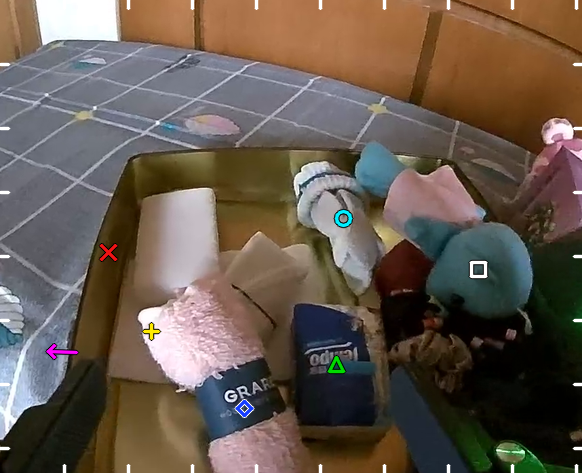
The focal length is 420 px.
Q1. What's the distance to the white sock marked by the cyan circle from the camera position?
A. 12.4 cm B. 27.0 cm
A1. B

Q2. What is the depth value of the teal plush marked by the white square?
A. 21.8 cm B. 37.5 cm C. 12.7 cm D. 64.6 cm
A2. A

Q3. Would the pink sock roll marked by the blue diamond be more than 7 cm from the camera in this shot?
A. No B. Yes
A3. B

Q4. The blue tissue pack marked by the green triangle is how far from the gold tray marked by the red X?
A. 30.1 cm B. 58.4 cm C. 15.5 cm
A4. C

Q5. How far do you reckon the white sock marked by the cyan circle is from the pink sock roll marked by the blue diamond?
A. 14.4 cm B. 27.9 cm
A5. A

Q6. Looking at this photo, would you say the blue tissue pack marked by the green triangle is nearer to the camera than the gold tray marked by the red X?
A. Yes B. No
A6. A

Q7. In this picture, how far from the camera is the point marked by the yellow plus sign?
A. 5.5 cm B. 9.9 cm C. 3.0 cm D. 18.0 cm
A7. D

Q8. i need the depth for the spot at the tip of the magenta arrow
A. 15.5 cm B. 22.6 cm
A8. B

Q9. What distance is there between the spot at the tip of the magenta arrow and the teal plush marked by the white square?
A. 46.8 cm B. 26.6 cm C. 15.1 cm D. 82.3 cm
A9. B

